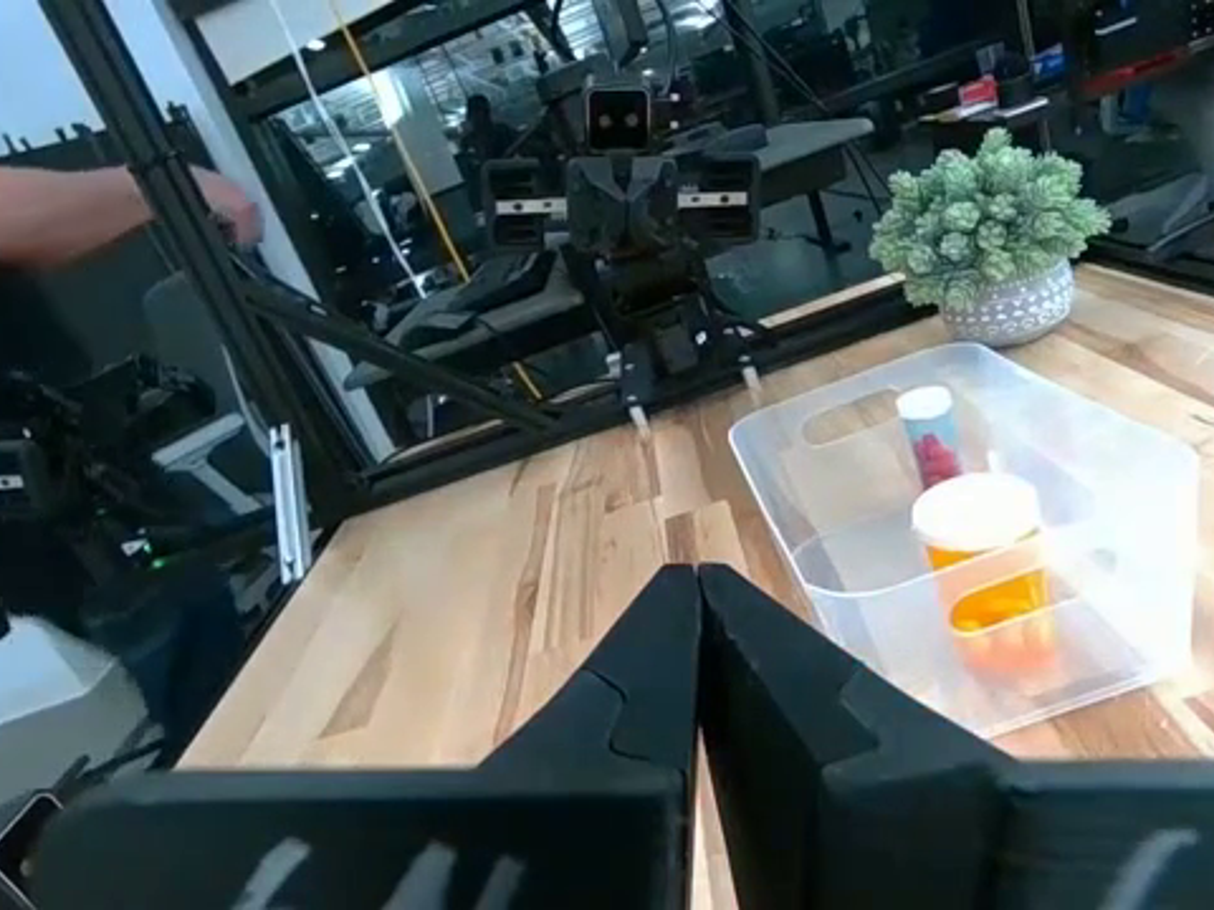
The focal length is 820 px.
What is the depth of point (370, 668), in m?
0.504
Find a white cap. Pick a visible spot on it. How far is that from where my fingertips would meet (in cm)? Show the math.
Where the fingertips would meet: at (706, 594), depth ≈ 10.9 cm
White cap: at (977, 514), depth ≈ 30.5 cm
Forward = object depth - fingertip depth = 30.5 - 10.9 = 19.6 cm
Right of the fingertips ≈ 12.0 cm
Down from the fingertips ≈ 0.4 cm
Distance = √(forward² + right² + down²) = √(19.6² + 12.0² + 0.4²) = 23.0 cm
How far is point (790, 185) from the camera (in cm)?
107.0
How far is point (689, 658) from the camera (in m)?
0.076
